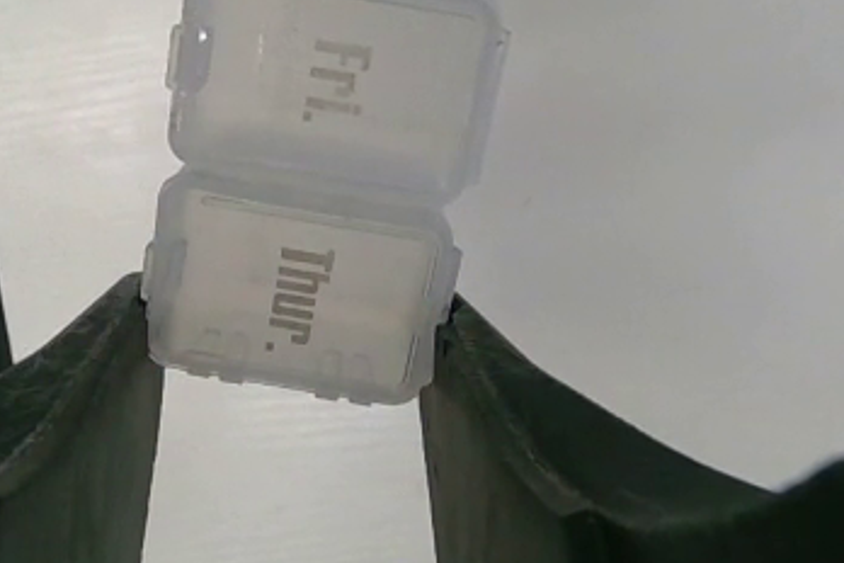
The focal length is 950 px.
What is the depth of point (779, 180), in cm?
32.7
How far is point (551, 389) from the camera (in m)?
0.099
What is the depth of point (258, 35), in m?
0.121
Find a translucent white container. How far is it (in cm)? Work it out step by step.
Pixel: (335, 69)
Endpoints: (173, 46), (492, 97)
Size in pixels = √((492 - 173)² + (97 - 46)²) = 323 px
Actual size ≈ 4.2 cm
Distance from the camera = focal length · actual size / size in pixels = 950 · 4.2 / 323 = 12.4 cm
